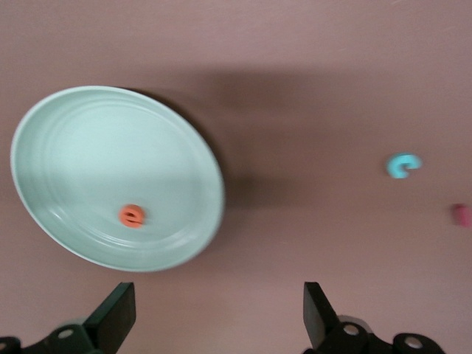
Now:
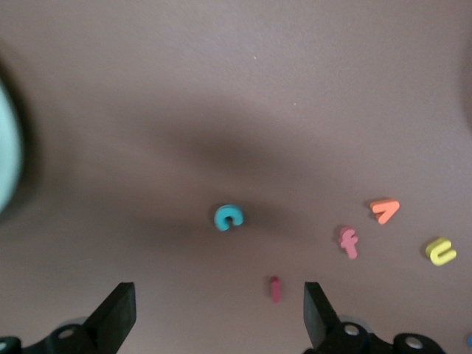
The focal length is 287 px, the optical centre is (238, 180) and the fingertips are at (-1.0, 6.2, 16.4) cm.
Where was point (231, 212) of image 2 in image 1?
[407, 159]
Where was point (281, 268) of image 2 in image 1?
[465, 195]
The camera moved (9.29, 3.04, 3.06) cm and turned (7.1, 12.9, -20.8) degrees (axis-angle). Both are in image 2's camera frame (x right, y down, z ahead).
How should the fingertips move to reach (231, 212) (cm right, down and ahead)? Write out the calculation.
In image 1: (407, 159)
Lens distortion: small
With the camera's turn undone = (407, 159) rotated by (-7.1, -12.9, 20.8) degrees = (322, 239)
Shift in x = 322 - 231 = 91 px
Pixels from centre = 322 - 238 = 84 px
Depth = (focal length * move right - pixels from centre * move ahead) / shift = (287 * 9.29 - 84 * 3.06) / 91 = (2666.23 - 257.04) / 91 = 2409.19 / 91 = 26.5 cm
Right of the camera = (x - centre x) * depth / focal length = (231 - 238) * 26.5 / 287 = -0.6 cm
Down from the camera = (y - centre y) * depth / focal length = (212 - 180) * 26.5 / 287 = 3.0 cm
From the fingertips = (right, down, depth) - fingertips = (-0.6, 3.0, 26.5) - (-1.0, 6.2, 16.4) = (0.4, -3.2, 10.1) cm
Is that point where the fingertips would close? no
